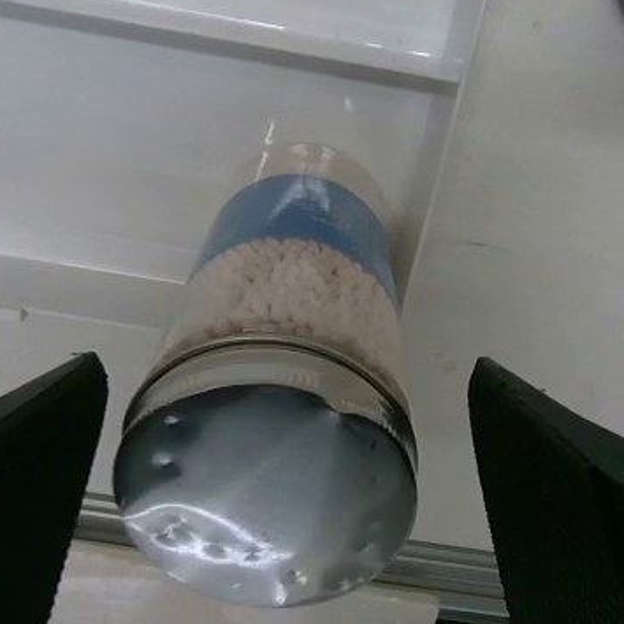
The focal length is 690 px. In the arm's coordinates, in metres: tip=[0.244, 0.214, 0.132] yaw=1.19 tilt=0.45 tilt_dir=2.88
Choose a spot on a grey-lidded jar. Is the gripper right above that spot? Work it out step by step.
Grey-lidded jar: pixel (266, 461)
Spot straight below the gripper: (285, 373)
Gap right in the picture ≈ 0.000 m
Gap up in the picture ≈ 0.001 m
Picture right, in the arm's axes = (cos(yaw), sin(yaw)) = (cos(1.19), sin(1.19)) = (0.372, 0.928)
Picture up, in the arm's axes = (-sin(yaw), cos(yaw)) = (-0.928, 0.372)
Move = gap right × picture right + gap up × picture up = 0.000 × (0.372, 0.928) + 0.001 × (-0.928, 0.372) = (-0.001, 0.000) m
Goal = tip + move = (0.244, 0.214) + (-0.001, 0.000) = (0.243, 0.214) m
Length of the move = √((-0.001)² + 0.000²) = 0.001 m
Lined up (within 0.02 m)? 0.001 < 0.02, so yes
